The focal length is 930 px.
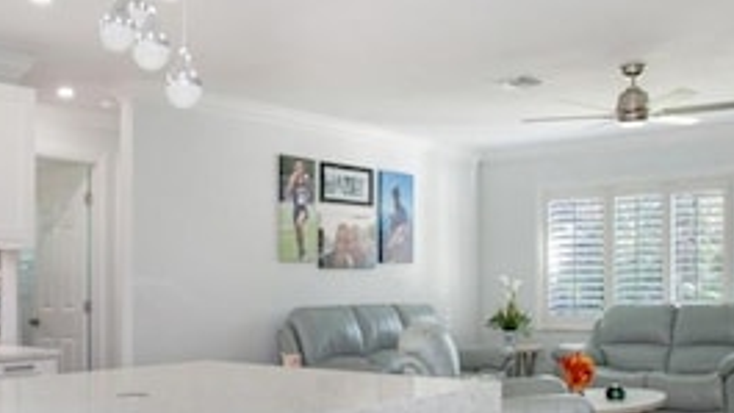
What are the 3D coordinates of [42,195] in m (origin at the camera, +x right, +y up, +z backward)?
(-2.45, 0.09, -6.78)

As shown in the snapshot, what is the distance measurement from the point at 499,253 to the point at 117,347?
3.95 m

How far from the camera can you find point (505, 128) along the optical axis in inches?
305

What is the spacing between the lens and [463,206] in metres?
8.91

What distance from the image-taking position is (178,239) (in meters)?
6.04

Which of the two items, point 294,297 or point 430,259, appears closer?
point 294,297

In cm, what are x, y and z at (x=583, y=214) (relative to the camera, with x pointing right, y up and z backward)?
(183, -9, -846)

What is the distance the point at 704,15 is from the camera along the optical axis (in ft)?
15.1

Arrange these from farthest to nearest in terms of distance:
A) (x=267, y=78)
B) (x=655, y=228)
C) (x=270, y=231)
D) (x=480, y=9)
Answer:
(x=655, y=228), (x=270, y=231), (x=267, y=78), (x=480, y=9)

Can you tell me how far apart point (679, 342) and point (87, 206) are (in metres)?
4.56

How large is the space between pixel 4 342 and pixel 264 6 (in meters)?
2.17

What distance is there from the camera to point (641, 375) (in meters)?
6.88

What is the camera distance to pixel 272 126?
6.82m

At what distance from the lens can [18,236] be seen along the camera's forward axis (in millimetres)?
4433

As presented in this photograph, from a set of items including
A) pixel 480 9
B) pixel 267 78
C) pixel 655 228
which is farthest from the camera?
pixel 655 228

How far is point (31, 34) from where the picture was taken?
14.5 feet

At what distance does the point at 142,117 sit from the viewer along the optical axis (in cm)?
589

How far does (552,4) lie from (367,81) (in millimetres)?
1751

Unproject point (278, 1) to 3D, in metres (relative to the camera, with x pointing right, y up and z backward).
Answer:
(-0.40, 0.89, -4.12)

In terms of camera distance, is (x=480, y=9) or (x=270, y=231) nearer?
(x=480, y=9)

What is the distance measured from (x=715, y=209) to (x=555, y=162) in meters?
1.41

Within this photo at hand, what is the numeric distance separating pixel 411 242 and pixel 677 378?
240 cm

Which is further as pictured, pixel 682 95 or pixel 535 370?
pixel 535 370
